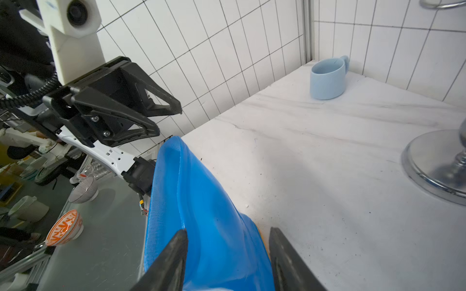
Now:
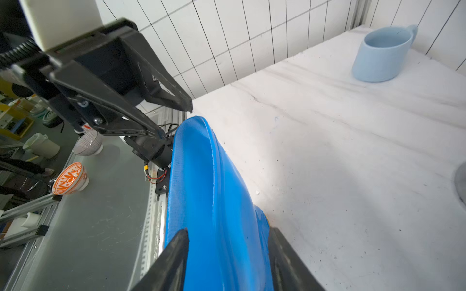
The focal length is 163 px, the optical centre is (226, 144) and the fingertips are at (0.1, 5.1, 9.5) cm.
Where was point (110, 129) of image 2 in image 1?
[116, 139]
